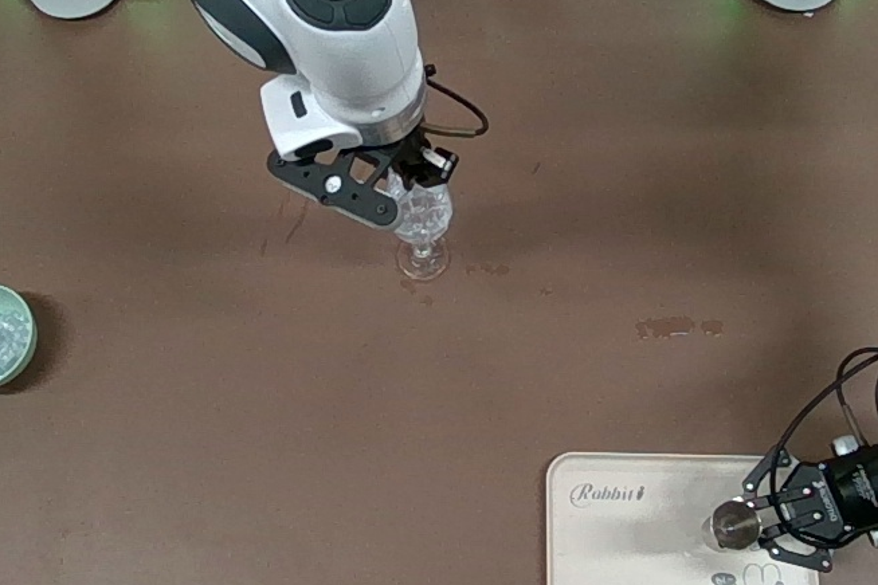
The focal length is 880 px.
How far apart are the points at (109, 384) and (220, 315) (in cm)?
16.0
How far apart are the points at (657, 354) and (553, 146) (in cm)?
31.6
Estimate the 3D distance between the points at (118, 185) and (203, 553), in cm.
50.4
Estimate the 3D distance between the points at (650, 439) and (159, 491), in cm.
59.2
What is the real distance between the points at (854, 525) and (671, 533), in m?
0.219
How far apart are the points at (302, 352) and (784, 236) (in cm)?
64.2
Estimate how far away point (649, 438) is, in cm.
106.3
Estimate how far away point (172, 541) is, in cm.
103.6
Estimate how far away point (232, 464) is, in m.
1.068
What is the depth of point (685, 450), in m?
1.059
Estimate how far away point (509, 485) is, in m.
1.049
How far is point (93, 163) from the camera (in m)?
1.218
